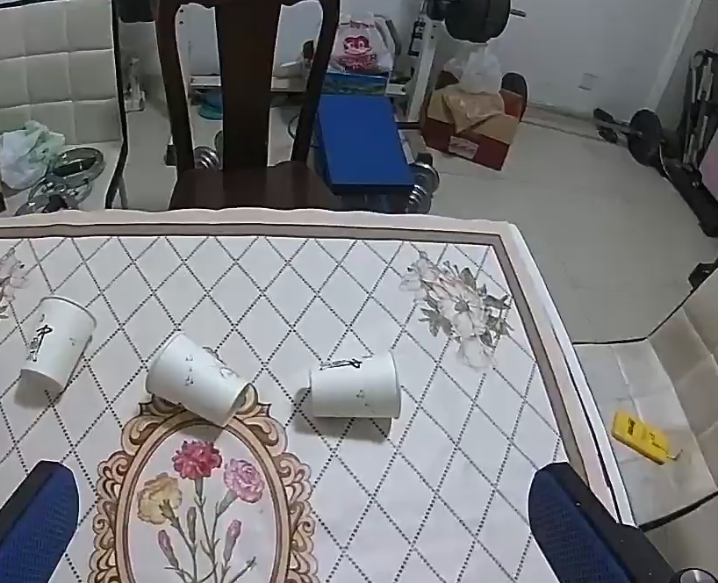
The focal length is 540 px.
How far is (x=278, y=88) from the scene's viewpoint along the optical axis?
214.6 centimetres

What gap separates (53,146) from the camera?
119.1 cm

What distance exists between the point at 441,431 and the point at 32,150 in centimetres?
116.6

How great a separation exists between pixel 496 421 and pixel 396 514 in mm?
168

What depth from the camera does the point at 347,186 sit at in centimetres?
167.0

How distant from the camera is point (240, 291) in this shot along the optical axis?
2.170ft

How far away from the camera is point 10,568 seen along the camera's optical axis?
69mm

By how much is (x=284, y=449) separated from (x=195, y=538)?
0.132 metres

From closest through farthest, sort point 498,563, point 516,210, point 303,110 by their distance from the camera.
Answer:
1. point 498,563
2. point 303,110
3. point 516,210

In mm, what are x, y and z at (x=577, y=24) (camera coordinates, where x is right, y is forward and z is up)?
(1130, 2342, 1346)

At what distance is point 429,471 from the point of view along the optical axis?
0.545 meters

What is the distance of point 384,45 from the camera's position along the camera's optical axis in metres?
2.053

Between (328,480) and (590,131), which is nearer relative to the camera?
(328,480)

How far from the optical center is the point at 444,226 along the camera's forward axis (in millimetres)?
813

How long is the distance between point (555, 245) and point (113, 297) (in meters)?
1.771

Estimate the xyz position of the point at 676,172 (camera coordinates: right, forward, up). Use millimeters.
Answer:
(1759, 2560, 658)

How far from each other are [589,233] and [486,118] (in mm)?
638

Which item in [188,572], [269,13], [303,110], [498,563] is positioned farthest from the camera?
[303,110]

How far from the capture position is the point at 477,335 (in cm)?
68.0

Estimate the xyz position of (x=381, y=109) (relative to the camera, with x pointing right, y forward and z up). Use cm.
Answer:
(9.2, 195.0, 68.2)

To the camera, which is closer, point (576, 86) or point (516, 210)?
point (516, 210)

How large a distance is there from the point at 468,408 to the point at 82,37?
1255 mm

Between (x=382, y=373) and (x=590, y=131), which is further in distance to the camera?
(x=590, y=131)
